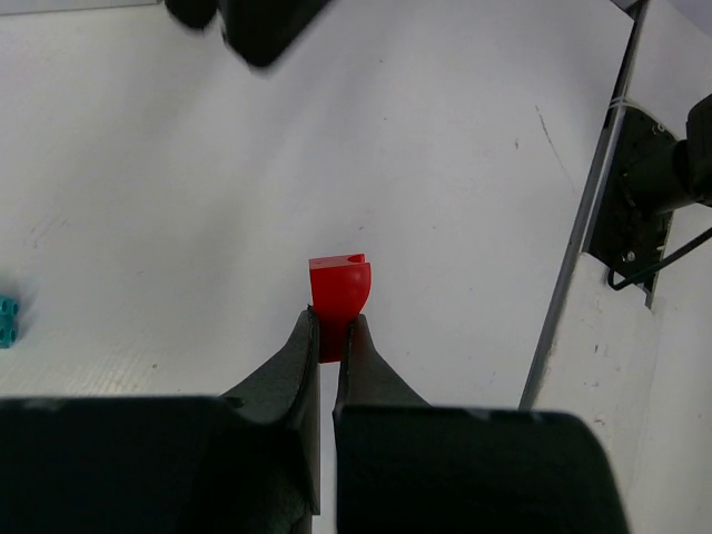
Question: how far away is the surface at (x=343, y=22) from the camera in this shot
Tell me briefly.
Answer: 392 millimetres, roughly.

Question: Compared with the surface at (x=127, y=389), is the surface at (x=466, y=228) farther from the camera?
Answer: Yes.

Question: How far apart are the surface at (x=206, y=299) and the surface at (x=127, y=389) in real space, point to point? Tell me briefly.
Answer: 76 millimetres or so.

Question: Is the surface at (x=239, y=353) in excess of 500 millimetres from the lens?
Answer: No.

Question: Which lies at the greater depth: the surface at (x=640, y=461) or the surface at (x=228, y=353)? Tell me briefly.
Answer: Looks like the surface at (x=640, y=461).

